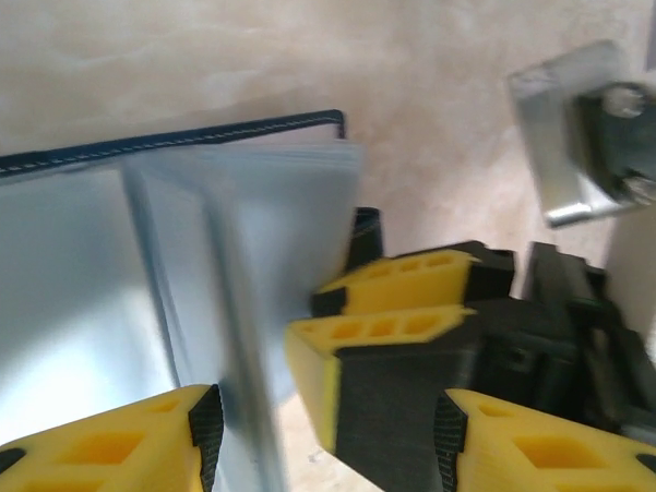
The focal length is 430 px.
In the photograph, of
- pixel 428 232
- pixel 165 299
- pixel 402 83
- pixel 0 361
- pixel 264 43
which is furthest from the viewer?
pixel 428 232

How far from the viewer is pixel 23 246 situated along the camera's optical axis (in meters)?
0.10

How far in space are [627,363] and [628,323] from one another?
0.02 metres

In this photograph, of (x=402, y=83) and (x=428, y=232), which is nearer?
(x=402, y=83)

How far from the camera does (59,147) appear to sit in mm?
109

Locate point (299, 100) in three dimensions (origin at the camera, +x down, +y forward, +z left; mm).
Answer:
(-53, 157, 10)

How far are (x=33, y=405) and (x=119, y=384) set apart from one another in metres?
0.02

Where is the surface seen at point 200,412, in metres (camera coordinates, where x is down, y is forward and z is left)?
(0.032, 0.080, 0.024)

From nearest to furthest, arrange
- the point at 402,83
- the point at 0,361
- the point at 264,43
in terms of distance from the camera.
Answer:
the point at 0,361 < the point at 264,43 < the point at 402,83

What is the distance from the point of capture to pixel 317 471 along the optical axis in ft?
0.65

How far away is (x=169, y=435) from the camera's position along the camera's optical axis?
0.07 metres

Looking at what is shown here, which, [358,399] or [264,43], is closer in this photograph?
[358,399]

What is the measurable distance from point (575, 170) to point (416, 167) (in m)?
0.12

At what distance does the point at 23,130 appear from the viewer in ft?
0.34

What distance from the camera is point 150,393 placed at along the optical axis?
127 millimetres

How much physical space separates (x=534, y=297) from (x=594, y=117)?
2.22 inches

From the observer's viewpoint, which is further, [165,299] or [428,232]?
[428,232]

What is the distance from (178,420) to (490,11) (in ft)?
0.82

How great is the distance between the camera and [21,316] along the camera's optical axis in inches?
3.96

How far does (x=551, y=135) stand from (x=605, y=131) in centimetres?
1.0

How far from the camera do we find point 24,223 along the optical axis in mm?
98

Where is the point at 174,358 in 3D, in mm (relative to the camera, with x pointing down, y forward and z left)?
(34, 130, 47)

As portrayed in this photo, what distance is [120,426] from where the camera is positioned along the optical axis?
71mm
